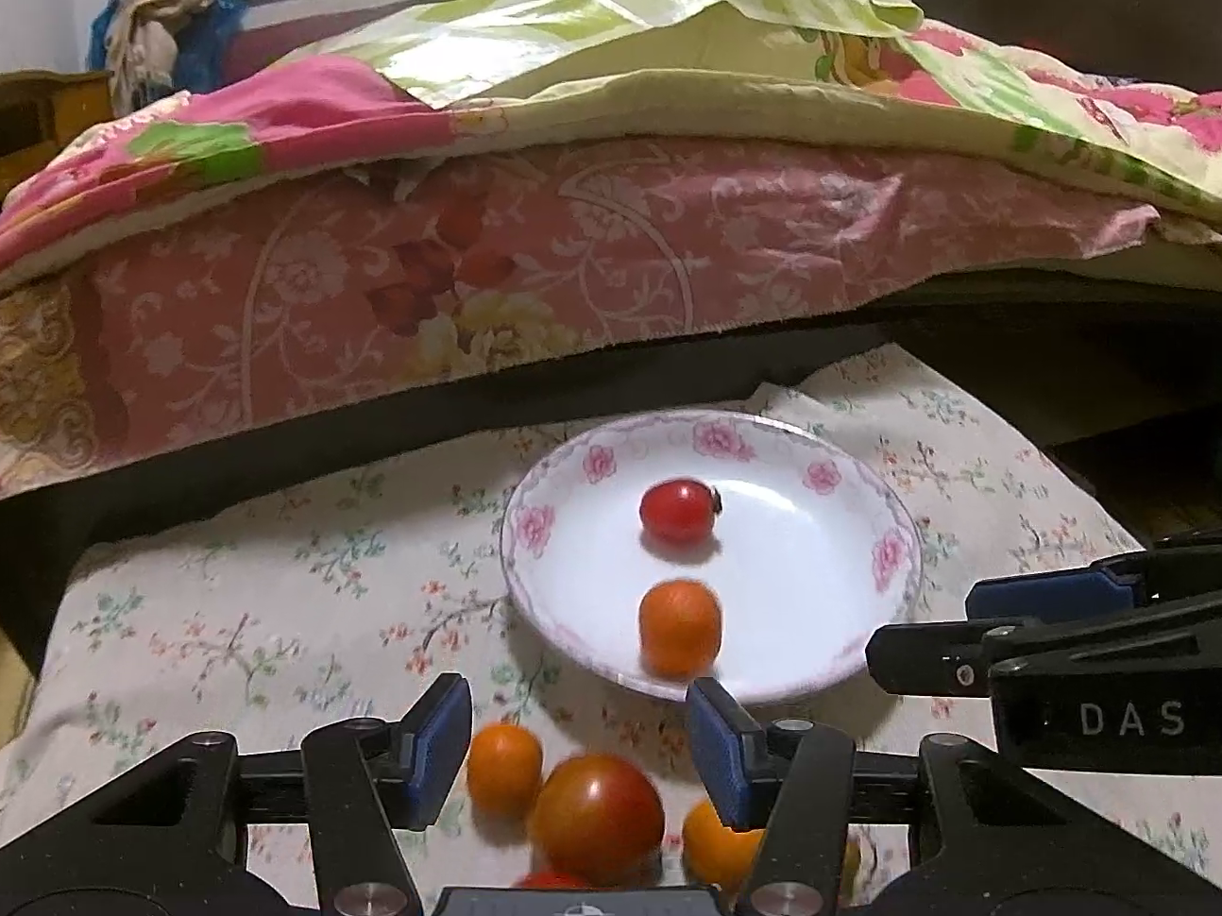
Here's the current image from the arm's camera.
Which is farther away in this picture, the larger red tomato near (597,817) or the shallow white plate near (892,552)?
shallow white plate
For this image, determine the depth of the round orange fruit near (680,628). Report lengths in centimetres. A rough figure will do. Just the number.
25
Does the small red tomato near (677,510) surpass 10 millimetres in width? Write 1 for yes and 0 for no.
1
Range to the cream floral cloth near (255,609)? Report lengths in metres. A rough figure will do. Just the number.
0.31
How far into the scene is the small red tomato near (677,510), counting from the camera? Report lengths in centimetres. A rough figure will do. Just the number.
32
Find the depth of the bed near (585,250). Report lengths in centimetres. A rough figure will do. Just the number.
36
